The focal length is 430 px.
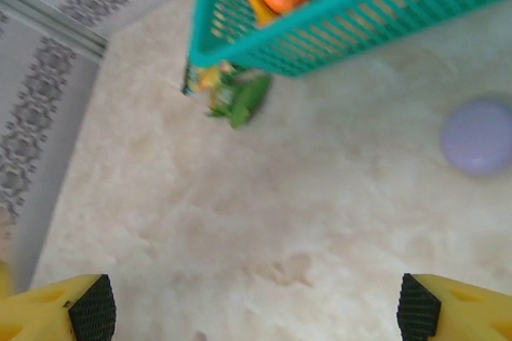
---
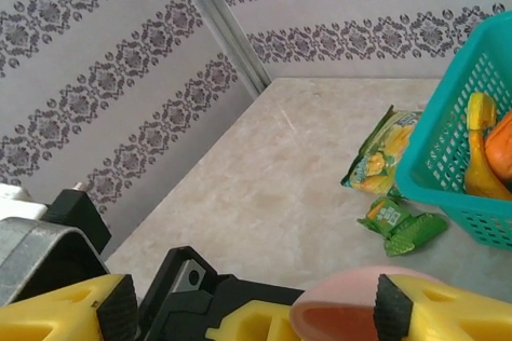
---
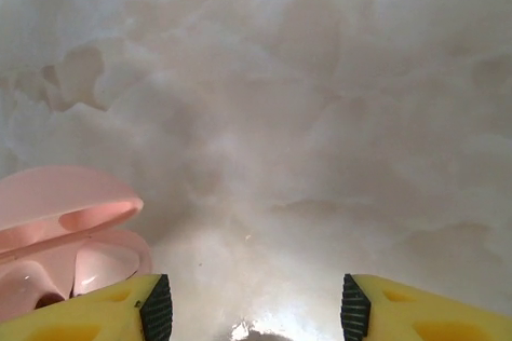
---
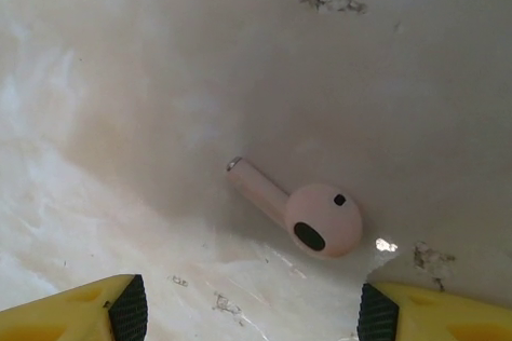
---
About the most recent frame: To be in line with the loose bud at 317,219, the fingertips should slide 0.013 m right.
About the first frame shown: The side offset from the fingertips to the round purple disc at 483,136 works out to 0.143 m right.
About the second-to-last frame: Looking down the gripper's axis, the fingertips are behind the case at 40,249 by 0.019 m.
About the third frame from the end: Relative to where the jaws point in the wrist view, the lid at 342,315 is 0.012 m down.
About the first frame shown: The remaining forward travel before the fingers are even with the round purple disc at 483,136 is 0.169 m.
